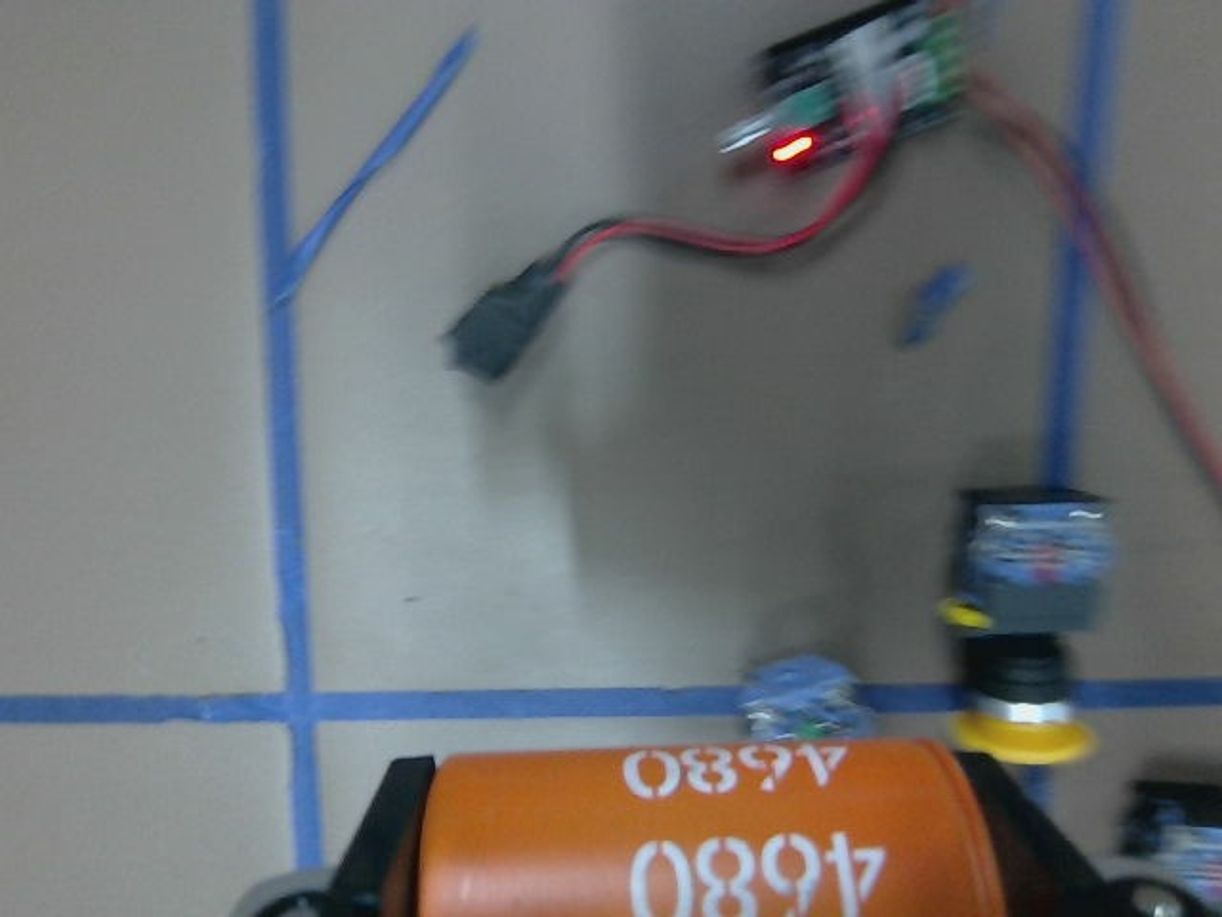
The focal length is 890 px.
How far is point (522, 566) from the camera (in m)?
0.282
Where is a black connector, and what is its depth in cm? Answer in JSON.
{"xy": [506, 316], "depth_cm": 25.6}
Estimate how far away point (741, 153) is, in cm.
26.2
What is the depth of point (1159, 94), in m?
0.258
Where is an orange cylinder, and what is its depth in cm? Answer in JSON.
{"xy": [760, 830], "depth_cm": 12.3}
